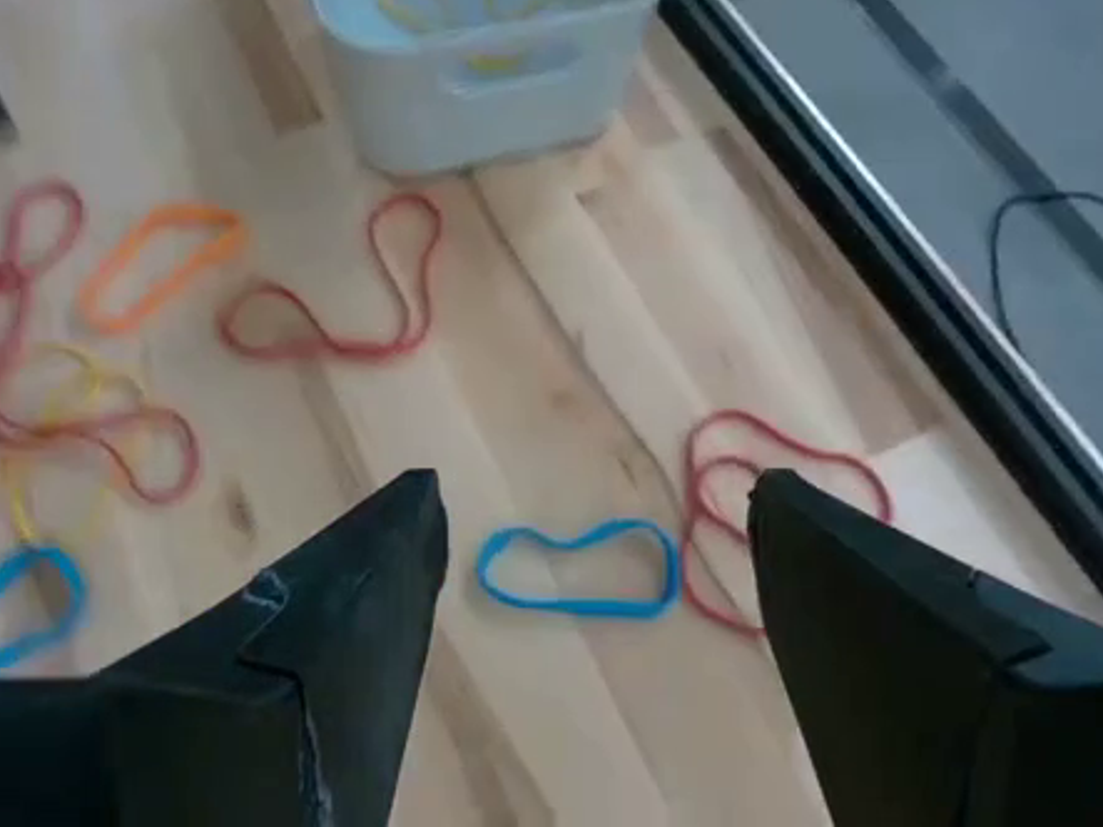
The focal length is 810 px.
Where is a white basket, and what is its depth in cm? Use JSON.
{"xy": [446, 113], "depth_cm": 33.0}
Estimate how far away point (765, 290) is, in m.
0.352
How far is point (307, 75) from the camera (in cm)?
38.9
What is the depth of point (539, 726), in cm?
26.8
